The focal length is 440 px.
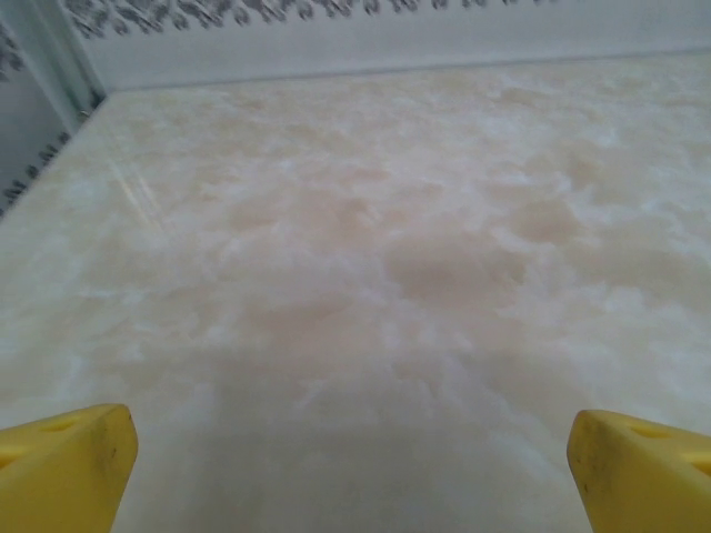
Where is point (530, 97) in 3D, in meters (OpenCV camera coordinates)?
(0.142, -0.135, 0.339)

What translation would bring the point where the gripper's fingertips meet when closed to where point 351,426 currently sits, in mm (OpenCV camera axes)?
(1, 29, 83)

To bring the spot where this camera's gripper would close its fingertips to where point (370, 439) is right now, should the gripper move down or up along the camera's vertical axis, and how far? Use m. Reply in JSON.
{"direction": "down", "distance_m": 0.033}

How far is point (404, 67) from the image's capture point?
408mm

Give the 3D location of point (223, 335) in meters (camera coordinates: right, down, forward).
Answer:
(-0.061, 0.032, 0.213)

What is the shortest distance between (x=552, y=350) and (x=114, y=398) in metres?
0.197

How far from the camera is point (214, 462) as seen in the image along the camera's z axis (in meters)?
0.172

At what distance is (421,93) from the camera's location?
35.9cm

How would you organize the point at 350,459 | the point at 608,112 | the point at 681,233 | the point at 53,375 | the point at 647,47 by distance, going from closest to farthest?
1. the point at 350,459
2. the point at 53,375
3. the point at 681,233
4. the point at 608,112
5. the point at 647,47

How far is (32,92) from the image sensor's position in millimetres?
403

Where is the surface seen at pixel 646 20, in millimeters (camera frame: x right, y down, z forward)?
(256, -215, 372)

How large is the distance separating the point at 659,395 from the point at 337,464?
0.430ft

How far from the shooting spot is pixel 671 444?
73mm

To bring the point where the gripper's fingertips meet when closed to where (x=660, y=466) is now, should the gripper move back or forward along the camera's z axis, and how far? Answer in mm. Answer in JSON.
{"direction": "back", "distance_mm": 26}

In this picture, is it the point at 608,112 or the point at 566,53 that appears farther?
the point at 566,53

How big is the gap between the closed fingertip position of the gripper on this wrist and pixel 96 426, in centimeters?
5.0

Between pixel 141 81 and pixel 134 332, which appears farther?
pixel 141 81

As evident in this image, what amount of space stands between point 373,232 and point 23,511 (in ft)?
0.677

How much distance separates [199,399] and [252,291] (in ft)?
0.203

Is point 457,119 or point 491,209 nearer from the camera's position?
point 491,209

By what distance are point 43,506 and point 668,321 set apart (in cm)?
23.0

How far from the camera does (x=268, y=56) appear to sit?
1.375ft

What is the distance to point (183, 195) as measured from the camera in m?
0.294

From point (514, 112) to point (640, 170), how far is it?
0.323 ft

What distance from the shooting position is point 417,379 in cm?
18.8

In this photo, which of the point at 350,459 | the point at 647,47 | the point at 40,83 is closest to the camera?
the point at 350,459

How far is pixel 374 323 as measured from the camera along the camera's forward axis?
0.210 metres
